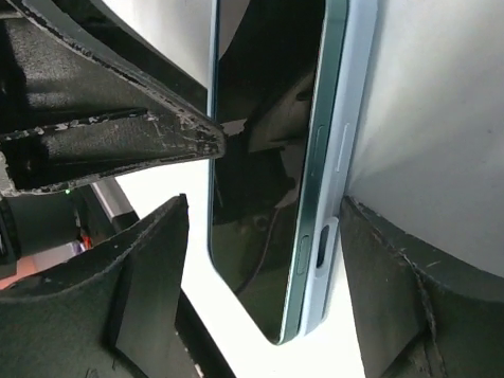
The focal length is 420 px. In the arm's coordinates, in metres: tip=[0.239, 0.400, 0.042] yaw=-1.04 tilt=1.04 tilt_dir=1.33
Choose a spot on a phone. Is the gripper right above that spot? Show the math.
Phone: at (294, 24)
Where the gripper would land: (280, 199)
Error right in the image ≈ 0.008 m
Error up in the image ≈ 0.061 m
Image right, in the arm's axes = (cos(yaw), sin(yaw)) = (cos(-1.04), sin(-1.04)) = (0.506, -0.862)
Image up, in the arm's axes = (-sin(yaw), cos(yaw)) = (0.862, 0.506)
Move = error right · image right + error up · image up = 0.008 · (0.506, -0.862) + 0.061 · (0.862, 0.506) = (0.057, 0.024) m
Goal = tip + move = (0.239, 0.400) + (0.057, 0.024) = (0.296, 0.424) m
Distance to move = √(0.057² + 0.024²) = 0.062 m
Lined up (within 0.02 m)? 0.062 ≥ 0.02, so no
